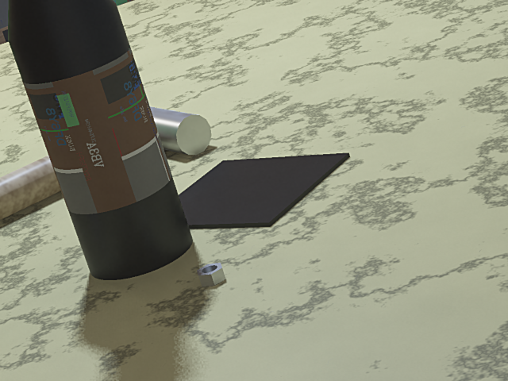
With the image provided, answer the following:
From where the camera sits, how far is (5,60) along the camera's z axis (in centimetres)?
140.9

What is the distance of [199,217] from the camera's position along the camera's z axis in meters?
0.83

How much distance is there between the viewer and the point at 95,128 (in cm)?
75.5

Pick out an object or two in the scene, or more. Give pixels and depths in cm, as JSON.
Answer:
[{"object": "nut", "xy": [211, 275], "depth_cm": 73.8}]

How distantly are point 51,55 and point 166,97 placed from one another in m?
0.37

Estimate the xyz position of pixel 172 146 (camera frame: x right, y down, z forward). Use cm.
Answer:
(-5.3, -2.9, 95.4)

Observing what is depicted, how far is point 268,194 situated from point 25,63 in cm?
16.6

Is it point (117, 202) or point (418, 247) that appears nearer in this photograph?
point (418, 247)

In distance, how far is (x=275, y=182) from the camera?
852 mm

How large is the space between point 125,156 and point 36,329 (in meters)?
0.10

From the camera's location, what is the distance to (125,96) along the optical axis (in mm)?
759

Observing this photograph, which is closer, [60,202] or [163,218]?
[163,218]

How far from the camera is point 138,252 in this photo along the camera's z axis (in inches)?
30.65

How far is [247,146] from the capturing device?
940mm

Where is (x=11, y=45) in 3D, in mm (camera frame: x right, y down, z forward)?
(-126, -75, 757)

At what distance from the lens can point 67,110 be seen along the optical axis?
2.467 feet

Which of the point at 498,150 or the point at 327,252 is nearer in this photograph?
the point at 327,252

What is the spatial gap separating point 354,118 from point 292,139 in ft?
0.14
